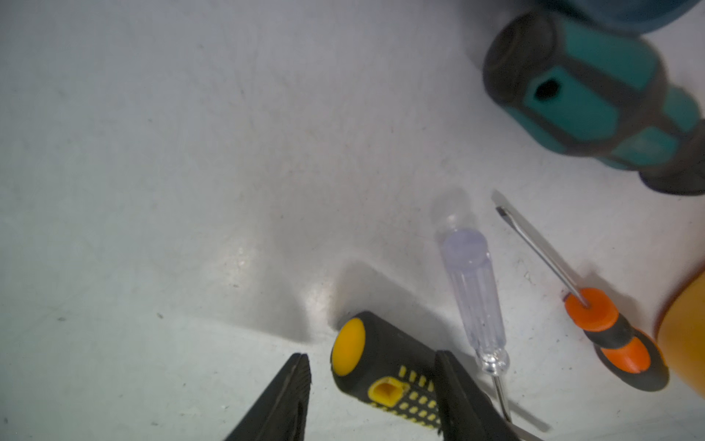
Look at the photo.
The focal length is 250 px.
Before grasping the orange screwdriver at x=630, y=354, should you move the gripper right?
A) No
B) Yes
B
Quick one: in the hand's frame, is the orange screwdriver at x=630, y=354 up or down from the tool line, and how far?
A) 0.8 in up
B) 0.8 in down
B
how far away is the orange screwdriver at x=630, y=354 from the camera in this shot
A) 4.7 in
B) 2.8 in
A
